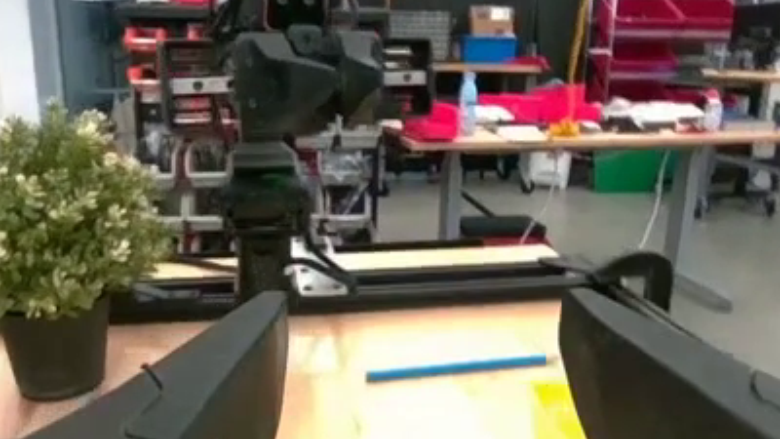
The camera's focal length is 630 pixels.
Which horizontal and vertical shift centers the end effector on the plant pot at (57,348)? Tell me briefly.
Answer:
23.6 cm to the left and 20.5 cm down, then it's aligned.
